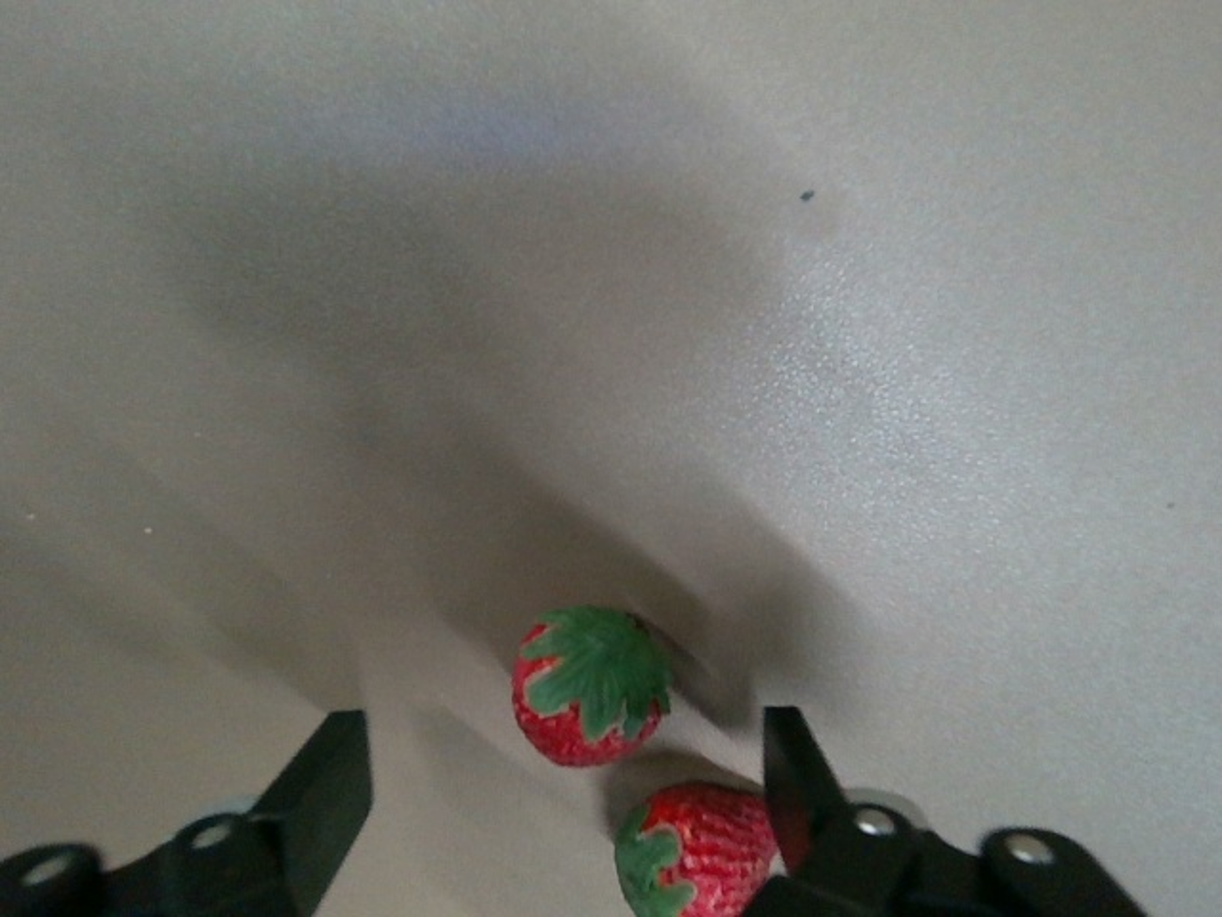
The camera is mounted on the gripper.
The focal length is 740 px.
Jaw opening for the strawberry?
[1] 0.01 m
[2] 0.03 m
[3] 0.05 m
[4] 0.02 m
[2]
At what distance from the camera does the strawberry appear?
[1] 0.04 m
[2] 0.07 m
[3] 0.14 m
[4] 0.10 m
[3]
